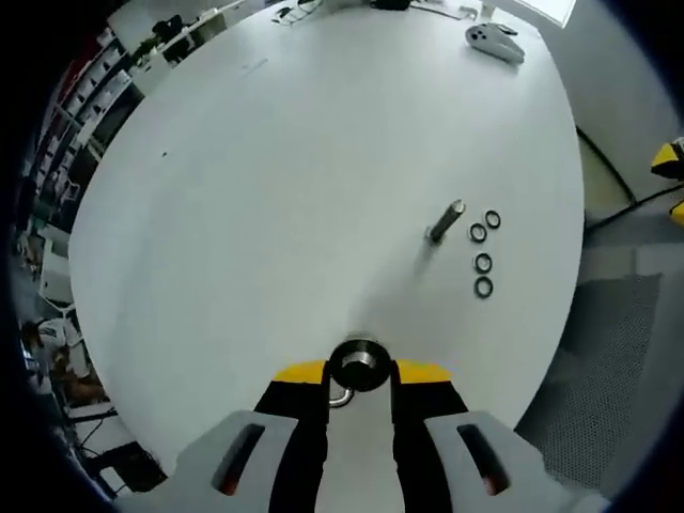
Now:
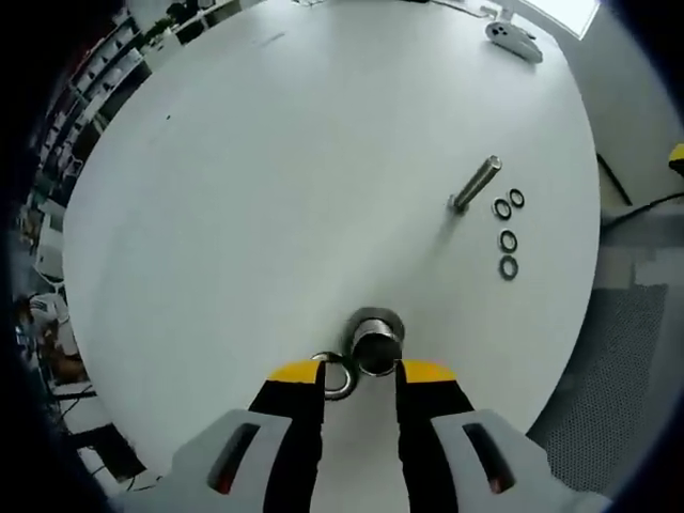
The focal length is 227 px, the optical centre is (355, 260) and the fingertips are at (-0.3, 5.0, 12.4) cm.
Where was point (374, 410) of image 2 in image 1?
[371, 415]
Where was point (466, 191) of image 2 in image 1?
[438, 228]
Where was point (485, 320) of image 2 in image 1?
[463, 336]
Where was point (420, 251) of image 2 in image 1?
[401, 281]
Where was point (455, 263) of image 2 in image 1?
[433, 289]
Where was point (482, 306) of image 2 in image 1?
[459, 324]
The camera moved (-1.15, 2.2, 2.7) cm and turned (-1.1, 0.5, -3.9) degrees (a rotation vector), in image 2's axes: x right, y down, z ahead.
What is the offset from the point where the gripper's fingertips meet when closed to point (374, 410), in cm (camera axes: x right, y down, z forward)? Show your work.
Same point in image 1: (371, 415)
Lens distortion: too large to triangulate
Estimated depth ≈ 13.3 cm
Right of the camera ≈ 1.3 cm
Down from the camera ≈ 10.5 cm
Offset = (right, down, depth) - fingertips = (1.3, 10.5, 13.3) - (-0.3, 5.0, 12.4) = (1.6, 5.5, 0.9) cm
Between the fingers? no
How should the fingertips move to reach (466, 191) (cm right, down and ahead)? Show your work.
Same point in image 1: (438, 228)
Lens distortion: too large to triangulate
Estimated depth ≈ 13.3 cm
Right of the camera ≈ 7.4 cm
Down from the camera ≈ -4.6 cm
Offset = (right, down, depth) - fingertips = (7.4, -4.6, 13.3) - (-0.3, 5.0, 12.4) = (7.7, -9.6, 0.9) cm
Between the fingers? no
